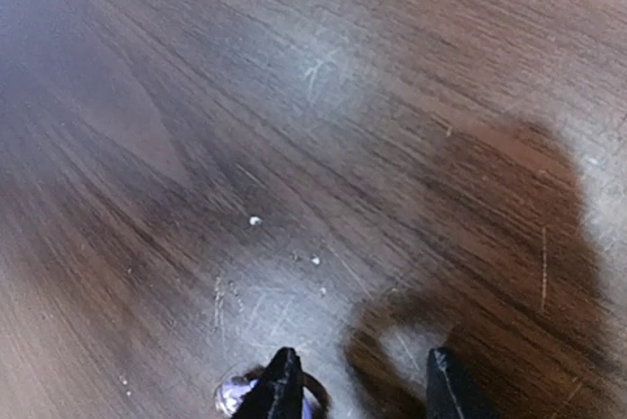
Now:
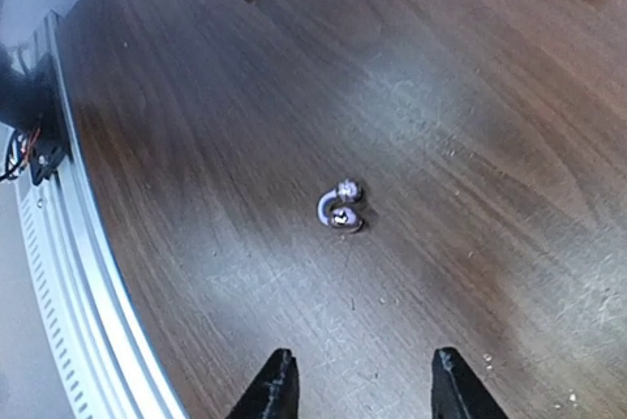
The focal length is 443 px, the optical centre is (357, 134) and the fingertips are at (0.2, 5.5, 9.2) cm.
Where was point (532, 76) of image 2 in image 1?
out of view
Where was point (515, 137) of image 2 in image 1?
[107, 79]
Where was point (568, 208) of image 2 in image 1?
[158, 158]
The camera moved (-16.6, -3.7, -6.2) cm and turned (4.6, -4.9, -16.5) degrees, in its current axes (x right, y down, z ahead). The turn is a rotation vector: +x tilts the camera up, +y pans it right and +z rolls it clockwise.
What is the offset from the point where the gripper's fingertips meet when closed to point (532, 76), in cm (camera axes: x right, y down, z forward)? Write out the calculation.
In image 1: out of view, so can't triangulate
Estimated depth ≈ 24.0 cm
Right of the camera ≈ 10.1 cm
Down from the camera ≈ -3.3 cm
From the fingertips = (right, down, depth) − fingertips = (10.1, -3.3, 24.0) − (0.2, 5.5, 9.2) = (9.9, -8.8, 14.8) cm
Would closing now pinch that exact spot? no
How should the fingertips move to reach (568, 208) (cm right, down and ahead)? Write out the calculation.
In image 1: (158, 158)
Lens distortion: too large to triangulate
Estimated depth ≈ 20.7 cm
Right of the camera ≈ 10.8 cm
Down from the camera ≈ 3.8 cm
From the fingertips = (right, down, depth) − fingertips = (10.8, 3.8, 20.7) − (0.2, 5.5, 9.2) = (10.6, -1.7, 11.5) cm
Would closing now pinch that exact spot? no
